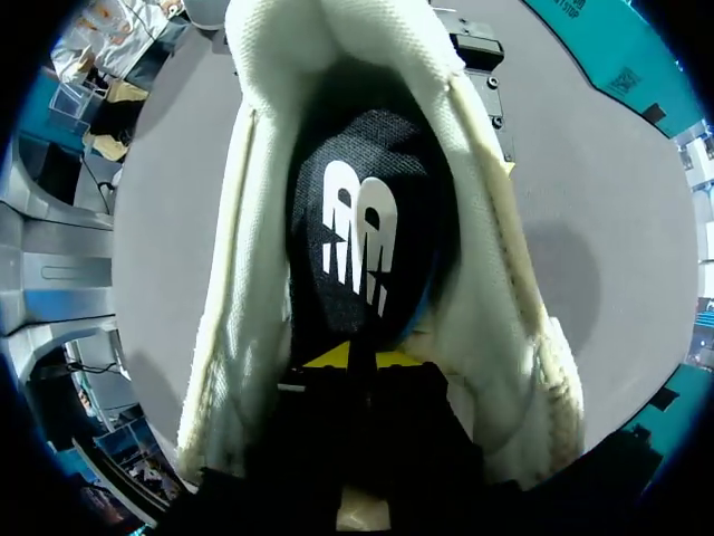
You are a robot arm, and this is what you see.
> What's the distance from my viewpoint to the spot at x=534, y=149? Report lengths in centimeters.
11.9 cm
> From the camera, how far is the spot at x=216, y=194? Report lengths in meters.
0.154 m
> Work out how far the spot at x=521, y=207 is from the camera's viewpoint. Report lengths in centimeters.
12.1 cm
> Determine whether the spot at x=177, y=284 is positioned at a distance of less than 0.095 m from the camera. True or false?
False
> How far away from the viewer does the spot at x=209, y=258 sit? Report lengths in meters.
0.154 m
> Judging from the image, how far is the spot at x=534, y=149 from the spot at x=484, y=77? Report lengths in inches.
3.2 in
